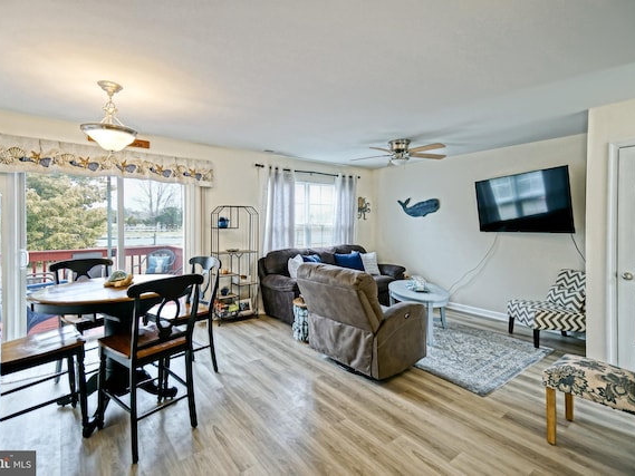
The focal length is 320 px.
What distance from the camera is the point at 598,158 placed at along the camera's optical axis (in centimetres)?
290

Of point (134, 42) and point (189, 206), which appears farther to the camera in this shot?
point (189, 206)

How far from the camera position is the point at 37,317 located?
3.51 metres

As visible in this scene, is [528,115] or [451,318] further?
[451,318]

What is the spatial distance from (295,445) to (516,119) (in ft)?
11.7

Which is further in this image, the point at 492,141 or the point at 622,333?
the point at 492,141

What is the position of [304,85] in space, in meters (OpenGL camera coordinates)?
(-0.11, 1.18, -2.50)

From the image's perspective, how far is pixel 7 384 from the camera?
2593mm

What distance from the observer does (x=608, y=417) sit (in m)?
2.31

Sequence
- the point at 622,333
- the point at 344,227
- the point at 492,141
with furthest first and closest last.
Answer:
the point at 344,227 → the point at 492,141 → the point at 622,333

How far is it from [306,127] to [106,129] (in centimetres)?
196

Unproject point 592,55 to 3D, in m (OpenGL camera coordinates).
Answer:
(1.72, 1.15, -2.05)

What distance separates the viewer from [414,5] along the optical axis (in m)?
1.58

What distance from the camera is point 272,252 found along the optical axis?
191 inches

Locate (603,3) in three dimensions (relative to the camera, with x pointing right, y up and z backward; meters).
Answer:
(1.37, 1.13, -1.57)

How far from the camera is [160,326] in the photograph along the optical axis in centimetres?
209

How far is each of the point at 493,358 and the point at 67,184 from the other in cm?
489

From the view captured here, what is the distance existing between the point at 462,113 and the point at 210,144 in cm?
312

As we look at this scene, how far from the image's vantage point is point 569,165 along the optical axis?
394 cm

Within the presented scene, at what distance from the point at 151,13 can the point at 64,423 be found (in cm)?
260

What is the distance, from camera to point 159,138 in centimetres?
405

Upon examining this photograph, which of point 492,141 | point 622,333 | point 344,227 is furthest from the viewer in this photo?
point 344,227

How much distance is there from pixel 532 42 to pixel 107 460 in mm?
3459
